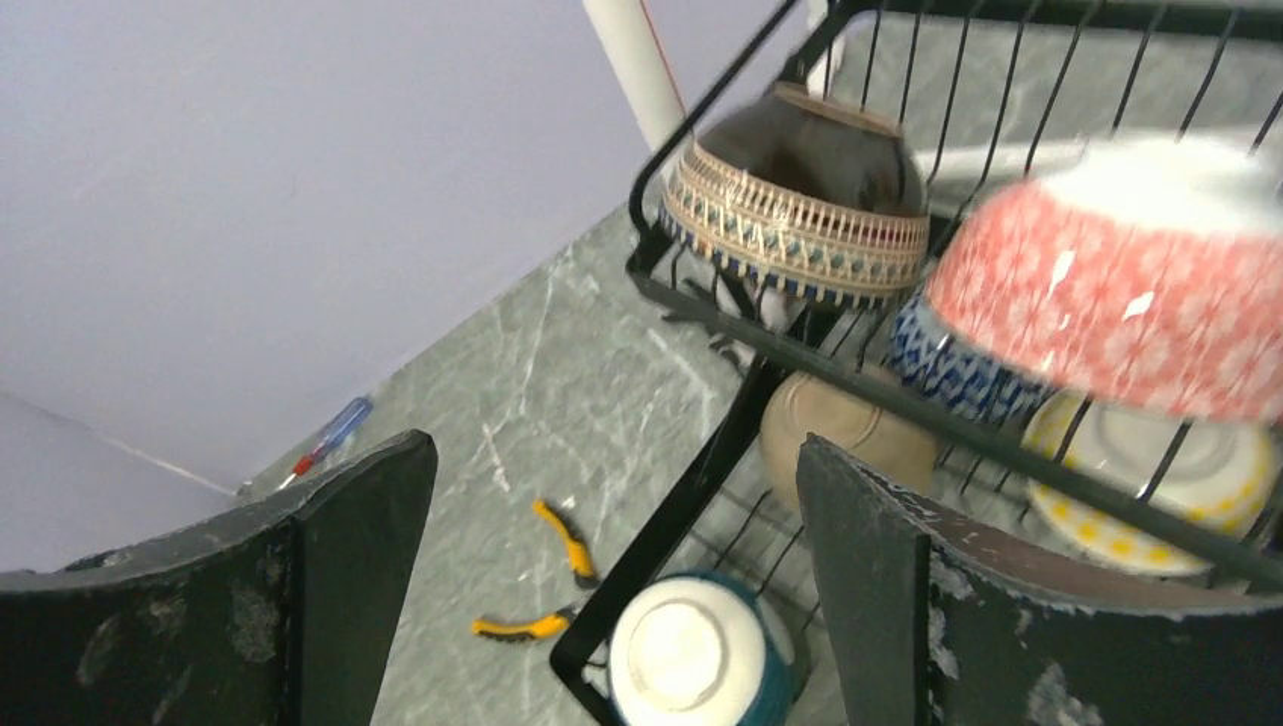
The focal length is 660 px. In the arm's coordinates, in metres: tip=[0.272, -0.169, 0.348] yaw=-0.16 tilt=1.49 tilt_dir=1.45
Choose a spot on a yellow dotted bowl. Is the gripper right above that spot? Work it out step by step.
Yellow dotted bowl: at (1214, 490)
Going straight down, the gripper lands at: (826, 678)
Error right in the image ≈ 0.209 m
Error up in the image ≈ 0.064 m
Image right, in the arm's axes = (cos(yaw), sin(yaw)) = (cos(-0.16), sin(-0.16)) = (0.987, -0.159)
Image up, in the arm's axes = (-sin(yaw), cos(yaw)) = (0.159, 0.987)
Move = error right · image right + error up · image up = 0.209 · (0.987, -0.159) + 0.064 · (0.159, 0.987) = (0.216, 0.030) m
Goal = tip + move = (0.272, -0.169) + (0.216, 0.030) = (0.488, -0.139) m
Distance to move = √(0.216² + 0.030²) = 0.218 m
Lined up (within 0.02 m)? 0.218 ≥ 0.02, so no
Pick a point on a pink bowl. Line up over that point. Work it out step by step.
Pink bowl: at (1106, 279)
Going straight down, the gripper lands at: (826, 678)
Error right in the image ≈ 0.124 m
Error up in the image ≈ 0.051 m
Image right, in the arm's axes = (cos(yaw), sin(yaw)) = (cos(-0.16), sin(-0.16)) = (0.987, -0.159)
Image up, in the arm's axes = (-sin(yaw), cos(yaw)) = (0.159, 0.987)
Move = error right · image right + error up · image up = 0.124 · (0.987, -0.159) + 0.051 · (0.159, 0.987) = (0.130, 0.031) m
Goal = tip + move = (0.272, -0.169) + (0.130, 0.031) = (0.402, -0.138) m
Distance to move = √(0.130² + 0.031²) = 0.134 m
Lined up before the move (within 0.02 m)? 0.134 ≥ 0.02, so no
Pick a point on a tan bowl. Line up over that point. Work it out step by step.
Tan bowl: at (817, 409)
Going straight down, the gripper lands at: (826, 678)
Error right in the image ≈ 0.027 m
Error up in the image ≈ 0.138 m
Image right, in the arm's axes = (cos(yaw), sin(yaw)) = (cos(-0.16), sin(-0.16)) = (0.987, -0.159)
Image up, in the arm's axes = (-sin(yaw), cos(yaw)) = (0.159, 0.987)
Move = error right · image right + error up · image up = 0.027 · (0.987, -0.159) + 0.138 · (0.159, 0.987) = (0.049, 0.132) m
Goal = tip + move = (0.272, -0.169) + (0.049, 0.132) = (0.321, -0.037) m
Distance to move = √(0.049² + 0.132²) = 0.141 m
Lined up before the move (within 0.02 m)? 0.141 ≥ 0.02, so no
